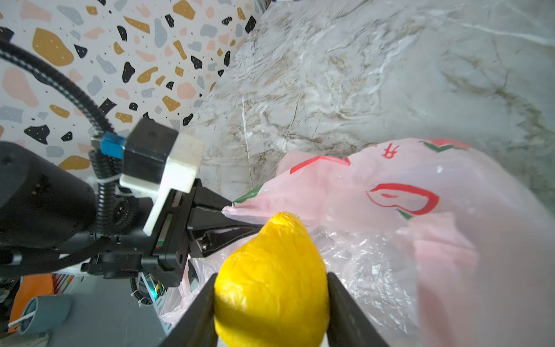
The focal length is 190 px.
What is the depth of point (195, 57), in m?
0.629
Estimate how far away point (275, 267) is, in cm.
7.5
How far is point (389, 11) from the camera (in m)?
0.430
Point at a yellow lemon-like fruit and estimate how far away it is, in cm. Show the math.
Position in the image: (270, 255)
Edge pixels: (216, 279), (327, 279)
Size in pixels = 327 - 216 = 111 px
True size ≈ 4.6 cm
Distance = focal length · true size / size in pixels = 190 · 4.6 / 111 = 7.9 cm
